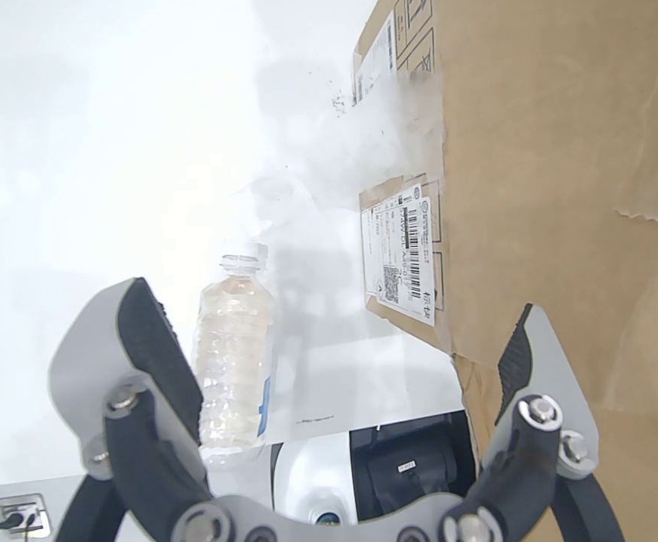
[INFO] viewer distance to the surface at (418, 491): 745 millimeters
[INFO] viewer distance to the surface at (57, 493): 882 millimeters
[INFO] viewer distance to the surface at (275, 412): 341 millimeters
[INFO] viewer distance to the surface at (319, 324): 343 millimeters
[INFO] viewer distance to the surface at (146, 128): 298 millimeters
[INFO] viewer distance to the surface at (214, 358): 292 millimeters
